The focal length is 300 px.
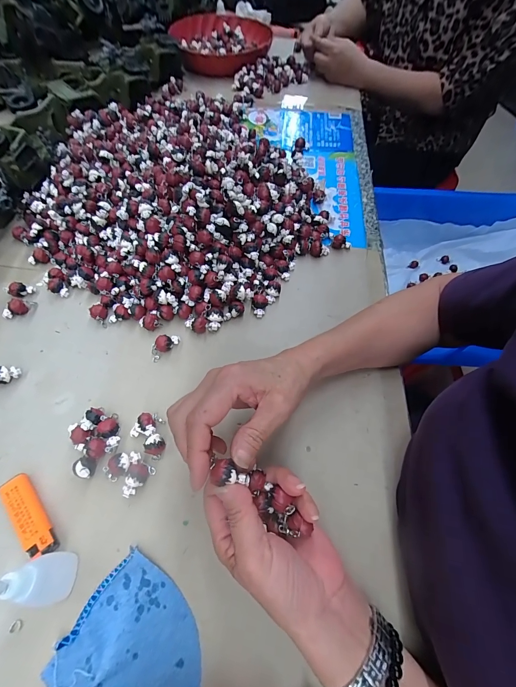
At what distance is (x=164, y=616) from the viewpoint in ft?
0.762

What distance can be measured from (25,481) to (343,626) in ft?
0.998

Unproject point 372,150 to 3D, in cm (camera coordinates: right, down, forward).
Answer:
(32.3, -54.2, 88.2)

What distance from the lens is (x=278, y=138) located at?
614 mm

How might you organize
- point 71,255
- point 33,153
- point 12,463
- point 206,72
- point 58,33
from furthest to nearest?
1. point 206,72
2. point 58,33
3. point 33,153
4. point 71,255
5. point 12,463

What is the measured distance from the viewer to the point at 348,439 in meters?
0.314

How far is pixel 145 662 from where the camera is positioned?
217 mm

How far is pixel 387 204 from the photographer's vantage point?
751 millimetres

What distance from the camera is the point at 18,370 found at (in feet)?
1.126

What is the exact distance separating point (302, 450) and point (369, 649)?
15.0cm

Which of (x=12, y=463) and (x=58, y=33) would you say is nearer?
(x=12, y=463)

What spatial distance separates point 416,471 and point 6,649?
0.362 meters

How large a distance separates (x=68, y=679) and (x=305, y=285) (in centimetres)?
44.4

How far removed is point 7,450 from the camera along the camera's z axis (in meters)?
0.303

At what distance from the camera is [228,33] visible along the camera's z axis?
80.8 centimetres

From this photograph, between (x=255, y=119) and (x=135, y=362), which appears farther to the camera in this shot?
(x=255, y=119)

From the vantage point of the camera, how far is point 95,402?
1.093 ft

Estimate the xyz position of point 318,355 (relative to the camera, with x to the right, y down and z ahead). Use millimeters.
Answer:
(56, 12, 280)

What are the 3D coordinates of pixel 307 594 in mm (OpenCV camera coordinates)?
(33, 169, 194)

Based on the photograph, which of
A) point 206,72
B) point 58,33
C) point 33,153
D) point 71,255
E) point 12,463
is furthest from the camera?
point 206,72

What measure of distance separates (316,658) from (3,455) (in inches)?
13.22

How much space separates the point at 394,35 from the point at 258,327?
0.905 meters
